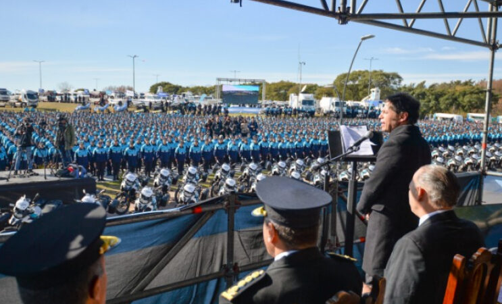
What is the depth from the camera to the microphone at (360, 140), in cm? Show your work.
Opposite edges: (351, 148), (373, 132)
True size parallel to the image plane: about 23.0 cm
Apparent size = sqrt((373 - 351)^2 + (148 - 132)^2) = 27 px
Focal length: about 390 px
Depth = focal length * true size / apparent size = 390 * 23.0 / 27 = 332.2 cm
